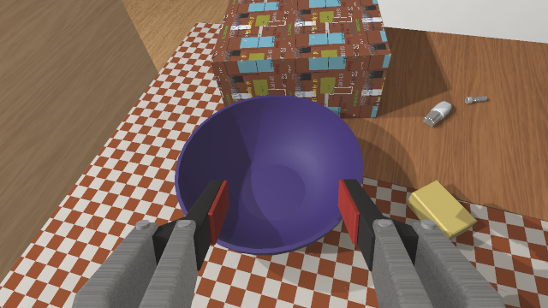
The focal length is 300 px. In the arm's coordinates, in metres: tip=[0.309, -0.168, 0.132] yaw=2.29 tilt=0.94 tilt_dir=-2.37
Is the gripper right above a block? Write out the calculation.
Block: pixel (441, 210)
Going straight down, the gripper lands at: (291, 247)
Gap right in the picture ≈ 0.121 m
Gap up in the picture ≈ 0.034 m
Picture right, in the arm's axes = (cos(yaw), sin(yaw)) = (cos(2.29), sin(2.29)) = (-0.659, 0.752)
Picture up, in the arm's axes = (-sin(yaw), cos(yaw)) = (-0.752, -0.659)
Move = gap right × picture right + gap up × picture up = 0.121 × (-0.659, 0.752) + 0.034 × (-0.752, -0.659) = (-0.105, 0.069) m
New position = tip + move = (0.309, -0.168) + (-0.105, 0.069) = (0.204, -0.099) m
Distance to move = √((-0.105)² + 0.069²) = 0.126 m
Lined up (within 0.02 m)? 0.126 ≥ 0.02, so no
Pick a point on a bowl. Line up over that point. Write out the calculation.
Bowl: pixel (271, 171)
Going straight down, the gripper lands at: (291, 247)
Gap right in the picture ≈ -0.020 m
Gap up in the picture ≈ 0.089 m
Picture right, in the arm's axes = (cos(yaw), sin(yaw)) = (cos(2.29), sin(2.29)) = (-0.659, 0.752)
Picture up, in the arm's axes = (-sin(yaw), cos(yaw)) = (-0.752, -0.659)
Move = gap right × picture right + gap up × picture up = -0.020 × (-0.659, 0.752) + 0.089 × (-0.752, -0.659) = (-0.054, -0.074) m
New position = tip + move = (0.309, -0.168) + (-0.054, -0.074) = (0.255, -0.242) m
Distance to move = √((-0.054)² + (-0.074)²) = 0.092 m
Lined up to begin with (within 0.02 m)? 0.092 ≥ 0.02, so no
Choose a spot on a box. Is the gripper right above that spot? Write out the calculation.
Box: pixel (304, 53)
Going straight down, the gripper lands at: (291, 247)
Gap right in the picture ≈ 0.018 m
Gap up in the picture ≈ 0.168 m
Picture right, in the arm's axes = (cos(yaw), sin(yaw)) = (cos(2.29), sin(2.29)) = (-0.659, 0.752)
Picture up, in the arm's axes = (-sin(yaw), cos(yaw)) = (-0.752, -0.659)
Move = gap right × picture right + gap up × picture up = 0.018 × (-0.659, 0.752) + 0.168 × (-0.752, -0.659) = (-0.138, -0.097) m
New position = tip + move = (0.309, -0.168) + (-0.138, -0.097) = (0.171, -0.265) m
Distance to move = √((-0.138)² + (-0.097)²) = 0.169 m
Lined up (within 0.02 m)? 0.169 ≥ 0.02, so no
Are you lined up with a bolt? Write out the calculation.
Bolt: pixel (474, 99)
Going straight down, the gripper lands at: (291, 247)
Gap right in the picture ≈ 0.205 m
Gap up in the picture ≈ 0.172 m
Picture right, in the arm's axes = (cos(yaw), sin(yaw)) = (cos(2.29), sin(2.29)) = (-0.659, 0.752)
Picture up, in the arm's axes = (-sin(yaw), cos(yaw)) = (-0.752, -0.659)
Move = gap right × picture right + gap up × picture up = 0.205 × (-0.659, 0.752) + 0.172 × (-0.752, -0.659) = (-0.264, 0.041) m
New position = tip + move = (0.309, -0.168) + (-0.264, 0.041) = (0.045, -0.127) m
Distance to move = √((-0.264)² + 0.041²) = 0.267 m
Lined up (within 0.02 m)? 0.267 ≥ 0.02, so no
